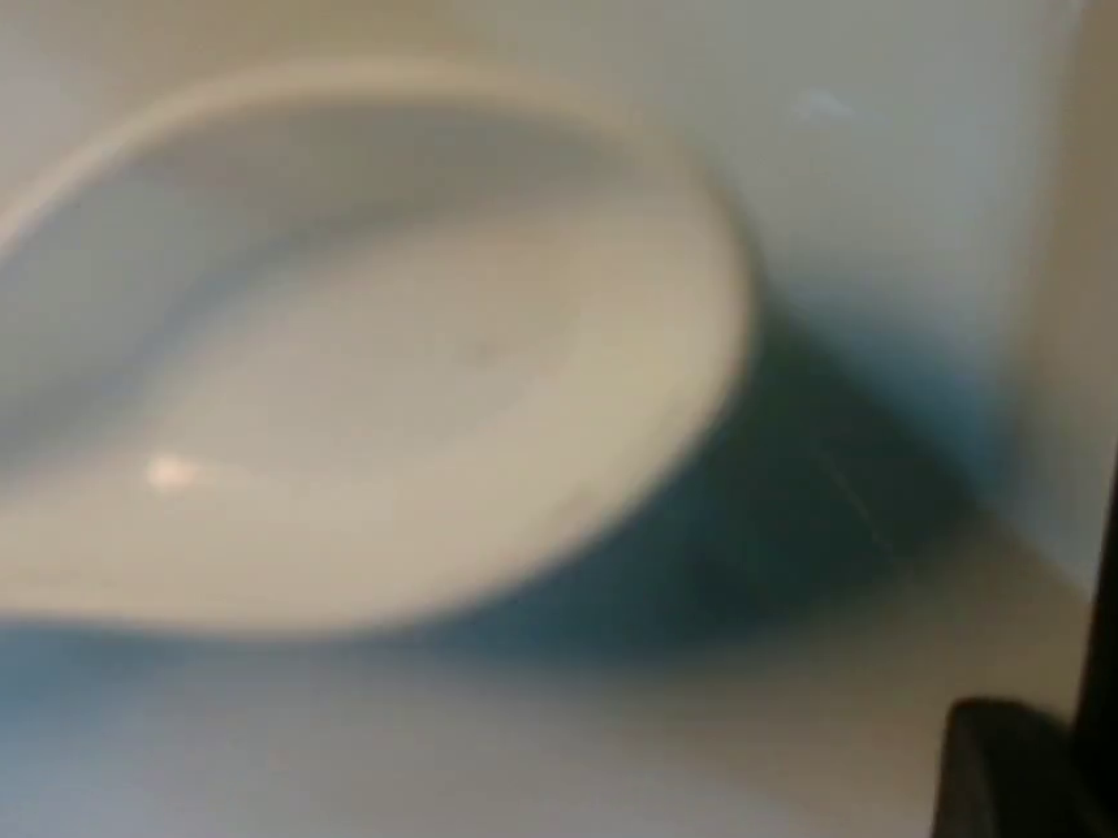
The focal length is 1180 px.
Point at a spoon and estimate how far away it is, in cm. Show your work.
Pixel: (329, 349)
Opposite edges: (265, 68), (271, 634)
Span in the image = √((271 - 265)² + (634 - 68)²) = 566 px
Real span ≈ 5.4 cm
Distance = focal length · real span / span in the image = 1180 · 5.4 / 566 = 11.3 cm
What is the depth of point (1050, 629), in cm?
11.9
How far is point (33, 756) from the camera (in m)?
0.13
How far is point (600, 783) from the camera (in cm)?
12.9
